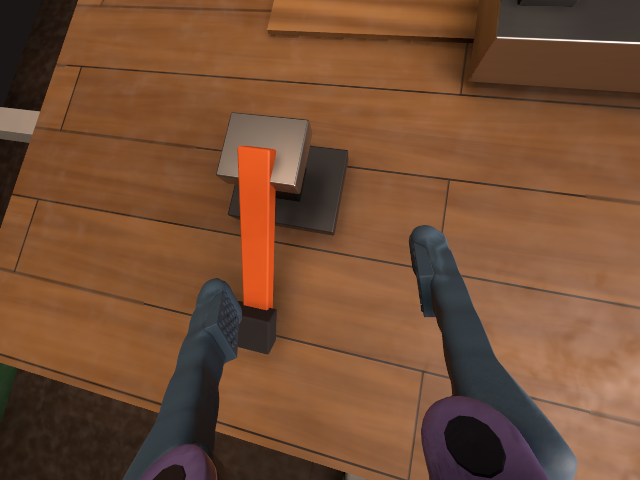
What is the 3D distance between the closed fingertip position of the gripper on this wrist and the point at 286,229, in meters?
0.170

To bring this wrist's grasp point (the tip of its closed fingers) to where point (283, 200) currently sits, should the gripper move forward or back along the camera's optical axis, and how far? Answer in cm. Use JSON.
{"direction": "forward", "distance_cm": 14.1}

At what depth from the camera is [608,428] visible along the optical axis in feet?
0.750

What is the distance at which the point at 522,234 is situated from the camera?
0.856 feet

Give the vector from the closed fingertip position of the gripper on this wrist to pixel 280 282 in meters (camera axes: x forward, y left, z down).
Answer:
(0.154, 0.048, 0.033)

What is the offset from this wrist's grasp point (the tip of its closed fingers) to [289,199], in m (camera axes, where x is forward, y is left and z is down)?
(0.135, 0.035, -0.065)

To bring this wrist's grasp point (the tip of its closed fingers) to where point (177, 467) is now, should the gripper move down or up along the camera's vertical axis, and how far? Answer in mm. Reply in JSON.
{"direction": "down", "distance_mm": 32}

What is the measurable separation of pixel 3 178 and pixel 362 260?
2.142 meters

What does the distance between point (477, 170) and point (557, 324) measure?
0.184m

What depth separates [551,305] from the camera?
0.815ft

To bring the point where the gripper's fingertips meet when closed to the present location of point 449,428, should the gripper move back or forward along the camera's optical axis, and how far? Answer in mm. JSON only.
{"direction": "back", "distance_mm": 89}

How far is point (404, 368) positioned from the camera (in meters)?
0.258

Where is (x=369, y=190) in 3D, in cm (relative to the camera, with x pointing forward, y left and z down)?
(28.9, -6.1, -6.1)

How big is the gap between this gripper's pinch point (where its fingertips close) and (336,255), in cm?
15.1

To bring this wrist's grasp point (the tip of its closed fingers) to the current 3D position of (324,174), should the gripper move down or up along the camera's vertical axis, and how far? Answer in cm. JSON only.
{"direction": "up", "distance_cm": 9.5}

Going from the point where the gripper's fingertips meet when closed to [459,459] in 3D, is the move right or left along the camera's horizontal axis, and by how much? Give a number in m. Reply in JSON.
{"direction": "right", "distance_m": 0.025}

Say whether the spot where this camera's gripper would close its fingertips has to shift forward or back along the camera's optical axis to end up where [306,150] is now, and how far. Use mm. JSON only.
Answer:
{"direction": "forward", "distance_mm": 70}

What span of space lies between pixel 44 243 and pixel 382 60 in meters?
0.537

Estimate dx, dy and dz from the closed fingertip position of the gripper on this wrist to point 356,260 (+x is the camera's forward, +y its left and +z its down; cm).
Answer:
(14.6, -4.4, 0.5)

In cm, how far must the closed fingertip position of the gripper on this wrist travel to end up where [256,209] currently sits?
9.9
